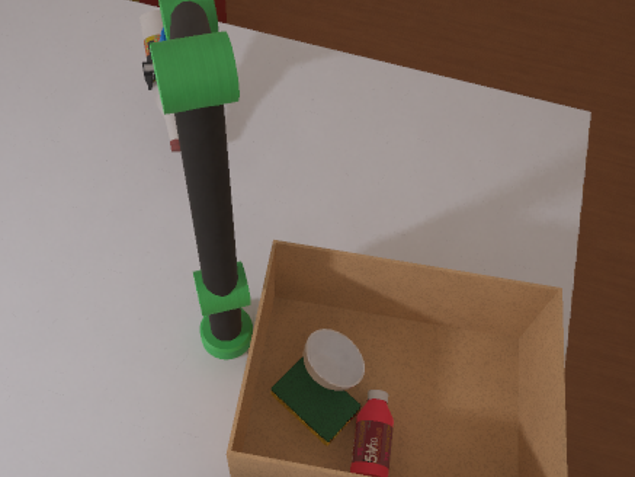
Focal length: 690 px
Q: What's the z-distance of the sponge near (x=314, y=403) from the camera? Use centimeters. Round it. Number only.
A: 98
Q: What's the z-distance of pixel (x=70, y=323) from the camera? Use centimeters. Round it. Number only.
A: 105
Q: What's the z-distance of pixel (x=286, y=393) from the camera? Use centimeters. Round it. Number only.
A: 98
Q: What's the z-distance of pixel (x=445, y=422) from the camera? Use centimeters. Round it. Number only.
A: 100
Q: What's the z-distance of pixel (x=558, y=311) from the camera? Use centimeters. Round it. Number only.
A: 92
